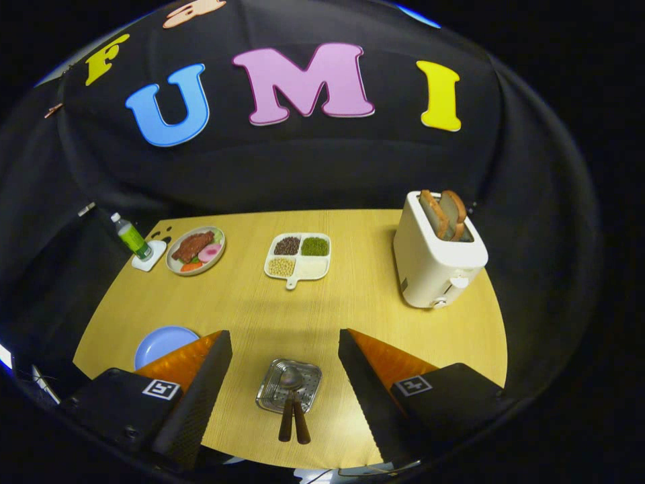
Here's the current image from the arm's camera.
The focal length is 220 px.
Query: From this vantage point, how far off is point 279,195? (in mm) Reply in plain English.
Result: Point 279,195 sits 725 mm from the camera.
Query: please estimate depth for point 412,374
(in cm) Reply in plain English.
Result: The z-distance from the camera to point 412,374 is 8.2 cm.
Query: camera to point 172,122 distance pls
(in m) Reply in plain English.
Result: In camera coordinates, point 172,122 has a depth of 0.464 m.
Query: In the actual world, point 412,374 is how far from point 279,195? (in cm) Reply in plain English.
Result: Going straight from point 412,374 to point 279,195 covers 71.6 cm.
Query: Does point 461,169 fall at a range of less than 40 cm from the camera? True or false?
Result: False
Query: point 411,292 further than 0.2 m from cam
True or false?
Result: True
